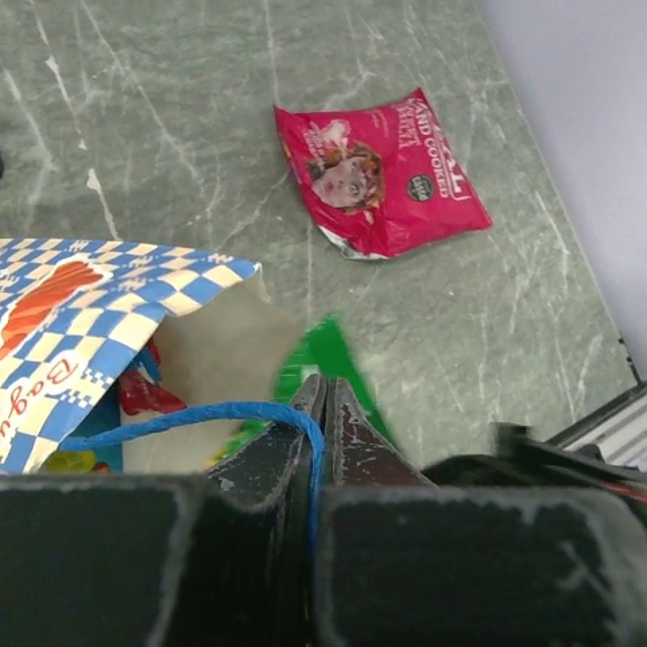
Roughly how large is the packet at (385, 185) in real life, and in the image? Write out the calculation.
True size ≈ 16.1 cm
Opposite edges: (363, 110), (406, 251)
Size in the image = √((406 − 363)² + (251 − 110)²) = 147 px
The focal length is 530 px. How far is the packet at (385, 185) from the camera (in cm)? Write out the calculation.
Depth = focal length × true size ÷ size in the image = 530 × 16.1 ÷ 147 = 58.0 cm
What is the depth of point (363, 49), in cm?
66.7
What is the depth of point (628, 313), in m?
0.789
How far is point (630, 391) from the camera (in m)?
0.747
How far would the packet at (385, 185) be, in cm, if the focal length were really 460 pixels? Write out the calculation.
Depth = focal length × true size ÷ size in the image = 460 × 16.1 ÷ 147 = 50.4 cm
